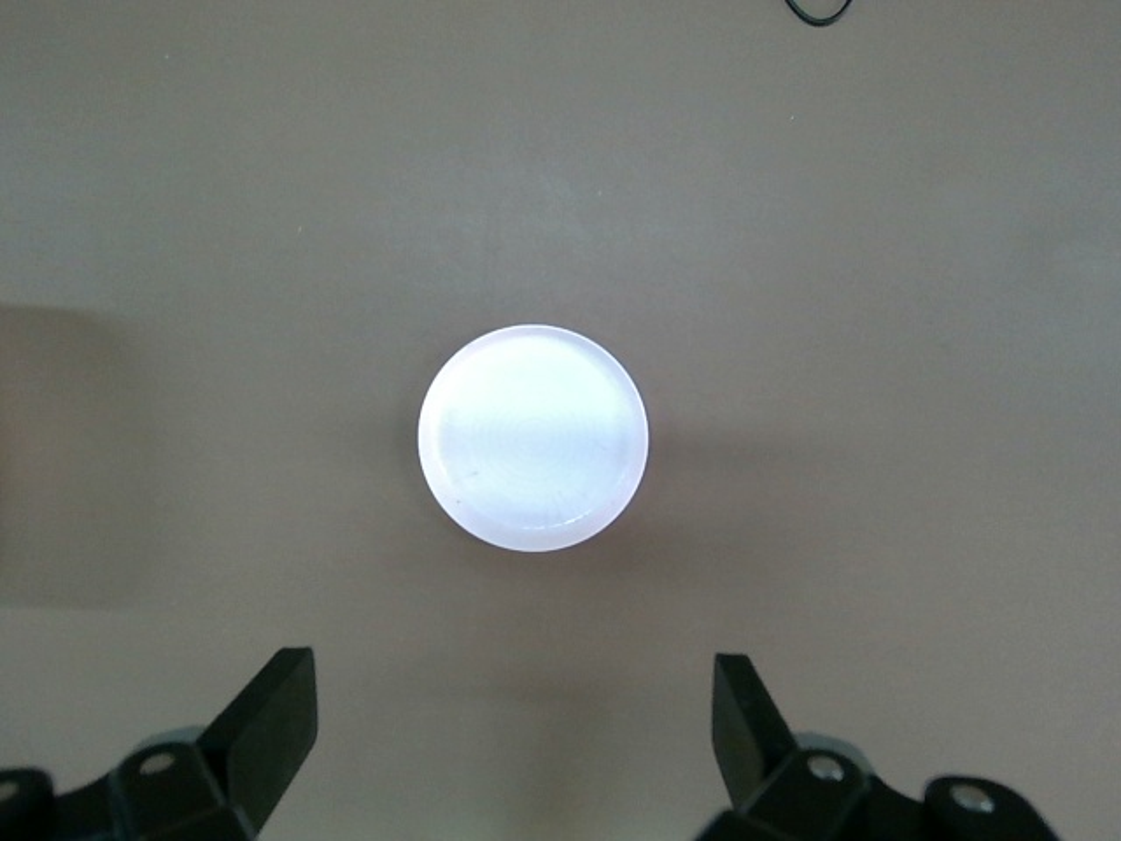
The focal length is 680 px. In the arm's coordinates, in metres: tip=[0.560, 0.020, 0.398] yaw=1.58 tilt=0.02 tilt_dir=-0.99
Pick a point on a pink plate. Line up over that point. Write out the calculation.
Pink plate: at (533, 438)
Where the gripper would land: (553, 437)
Error right in the image ≈ -0.017 m
Error up in the image ≈ -0.001 m
Image right, in the arm's axes = (cos(yaw), sin(yaw)) = (cos(1.58), sin(1.58)) = (-0.009, 1.000)
Image up, in the arm's axes = (-sin(yaw), cos(yaw)) = (-1.000, -0.009)
Move = error right × image right + error up × image up = -0.017 × (-0.009, 1.000) + (-0.001) × (-1.000, -0.009) = (0.001, -0.017) m
Target = tip + move = (0.560, 0.020) + (0.001, -0.017) = (0.561, 0.003) m
Length of the move = √(0.001² + (-0.017)²) = 0.017 m
Lined up already (within 0.02 m)? 0.017 < 0.02, so yes
